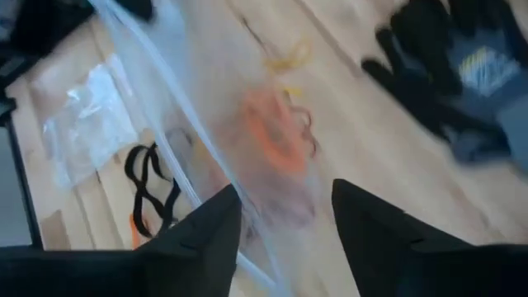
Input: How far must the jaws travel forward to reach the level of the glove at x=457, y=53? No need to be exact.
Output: 21 centimeters
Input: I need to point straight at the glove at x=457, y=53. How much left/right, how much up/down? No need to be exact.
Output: 20 centimeters to the right / 5 centimeters up
